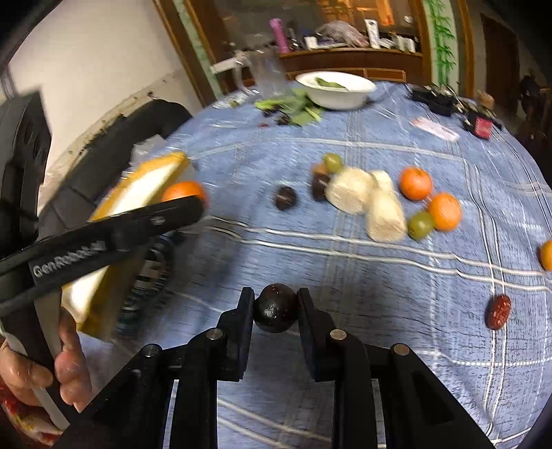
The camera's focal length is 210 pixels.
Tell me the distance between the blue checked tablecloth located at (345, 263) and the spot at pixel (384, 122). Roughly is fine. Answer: 27 centimeters
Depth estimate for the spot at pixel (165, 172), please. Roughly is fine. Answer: 33 centimeters
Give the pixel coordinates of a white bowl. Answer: (336, 91)
